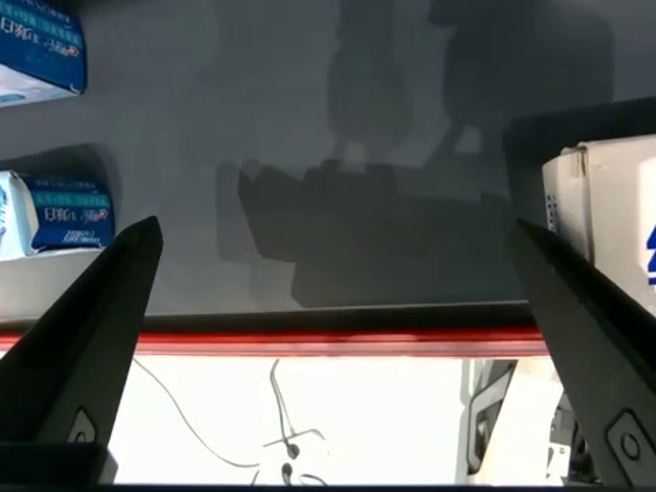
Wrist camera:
The spot at pixel (x=156, y=349) has a depth from the camera of 7 inches.
From the spot at pixel (x=412, y=245) to the spot at pixel (x=156, y=349) it is 5 inches.
The picture puts the spot at pixel (x=402, y=330) at a depth of 6 inches.
Along the camera's viewing axis, the spot at pixel (x=551, y=457) is 31 inches out.
Along the camera's viewing axis, the spot at pixel (x=320, y=381) is 42 inches out.
The spot at pixel (x=412, y=245) sits 6 inches from the camera.
